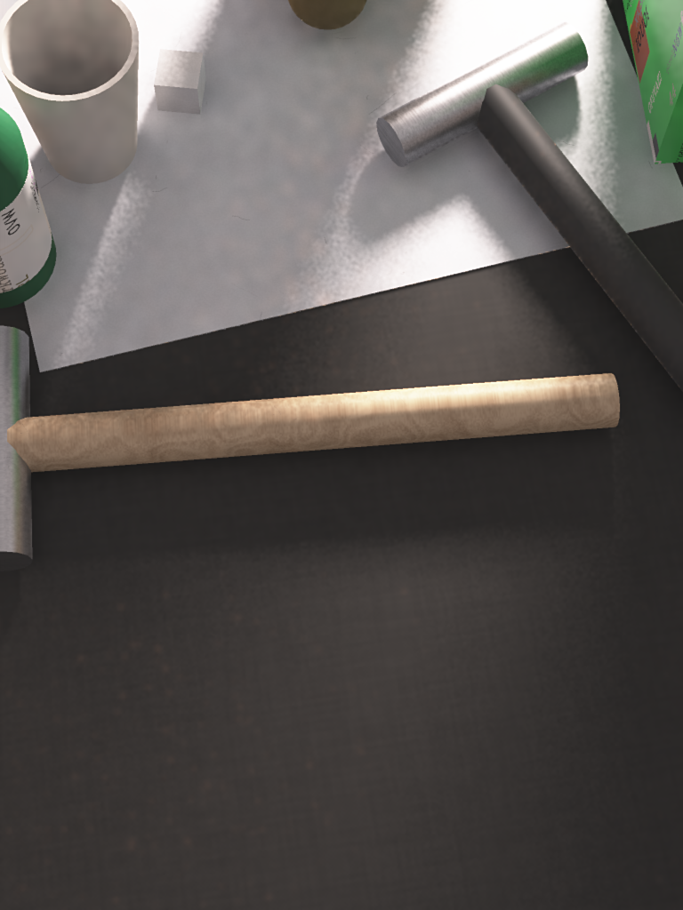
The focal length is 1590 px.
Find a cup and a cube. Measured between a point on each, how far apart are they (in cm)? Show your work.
Cup: at (72, 66), depth ≈ 77.4 cm
Cube: at (180, 81), depth ≈ 78.7 cm
Difference across the image ≈ 5.1 cm
Depth difference = 78.7 − 77.4 = 1.3 cm
Distance = √(difference across the image² + depth difference²) = √(5.1² + 1.3²) = 5.3 cm
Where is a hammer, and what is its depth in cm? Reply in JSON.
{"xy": [544, 172], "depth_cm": 76.6}
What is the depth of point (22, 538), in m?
0.696
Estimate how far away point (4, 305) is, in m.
0.760
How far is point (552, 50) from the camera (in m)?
0.791
